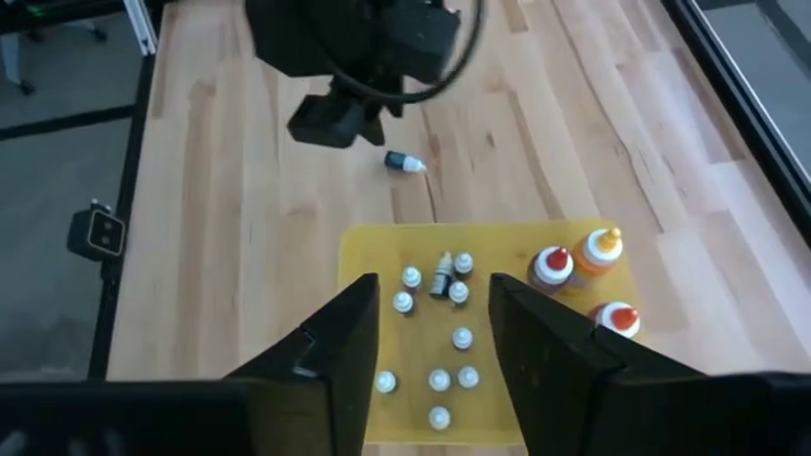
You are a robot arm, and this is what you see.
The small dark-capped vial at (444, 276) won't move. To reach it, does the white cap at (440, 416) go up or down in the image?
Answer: up
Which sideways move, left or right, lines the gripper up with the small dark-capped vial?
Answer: right
